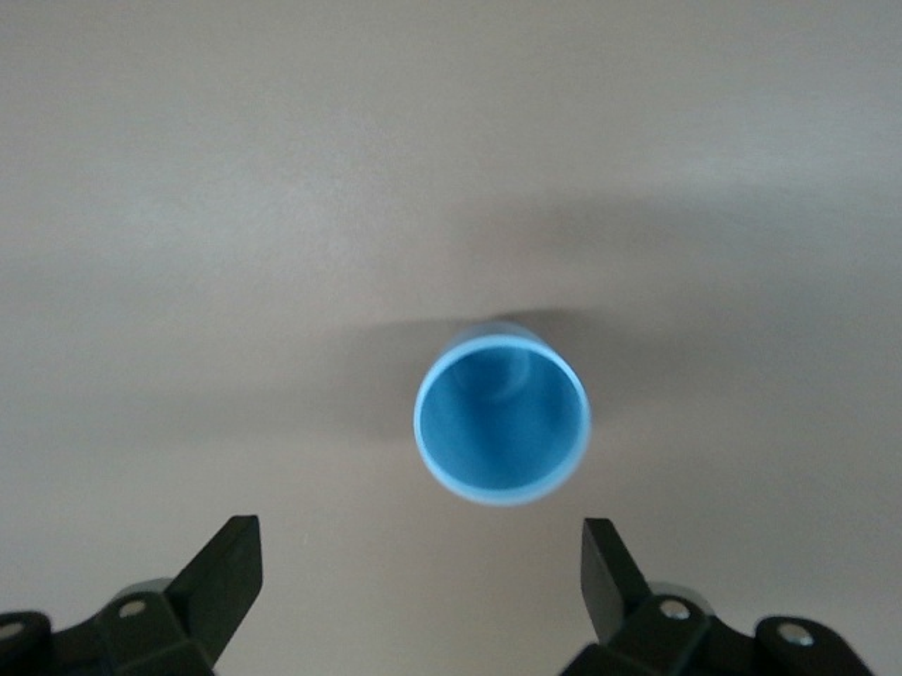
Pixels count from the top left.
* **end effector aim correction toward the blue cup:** right: 3.8 centimetres / up: 0.4 centimetres
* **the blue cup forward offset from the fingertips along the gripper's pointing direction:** 16.0 centimetres
